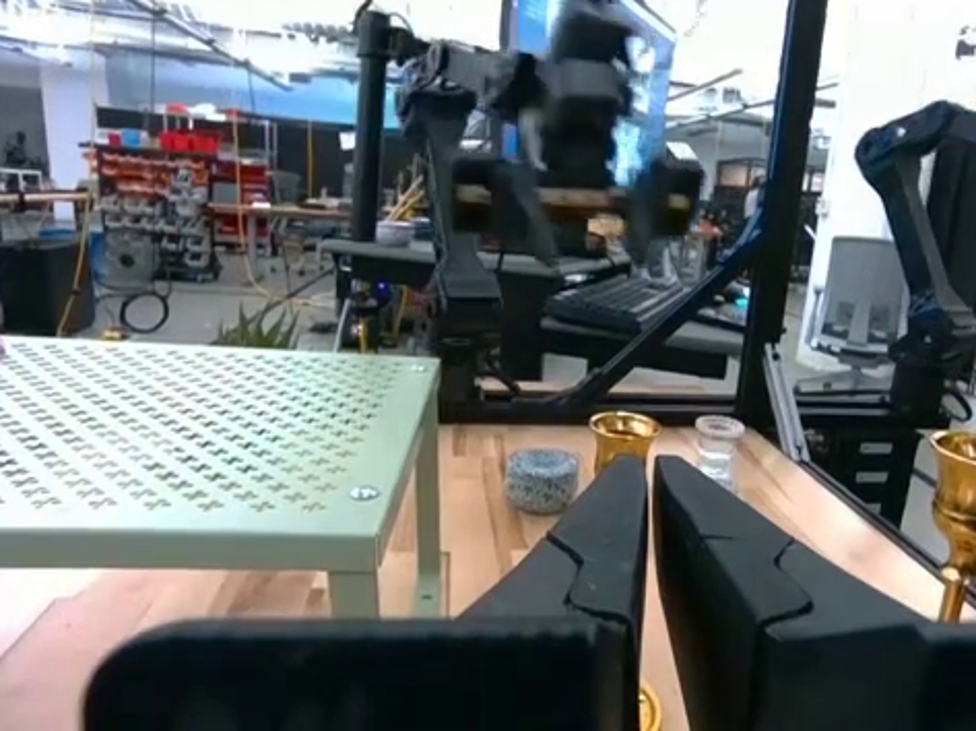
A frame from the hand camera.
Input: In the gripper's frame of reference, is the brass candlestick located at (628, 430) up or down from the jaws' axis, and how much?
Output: down: 7.4 cm
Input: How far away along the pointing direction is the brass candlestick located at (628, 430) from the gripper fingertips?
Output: 17.2 cm
